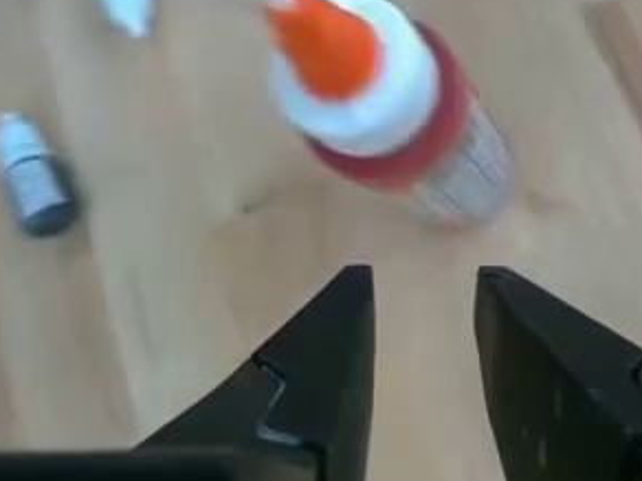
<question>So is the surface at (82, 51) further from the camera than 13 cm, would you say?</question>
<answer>Yes.</answer>
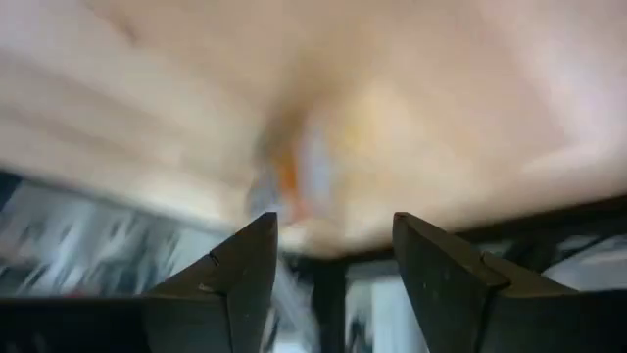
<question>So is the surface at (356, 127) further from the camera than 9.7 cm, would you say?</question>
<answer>Yes.</answer>
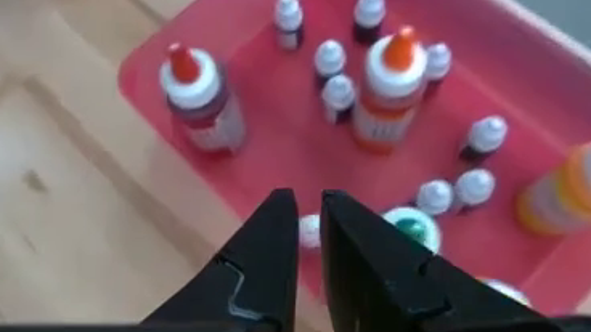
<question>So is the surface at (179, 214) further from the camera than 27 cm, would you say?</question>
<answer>Yes.</answer>
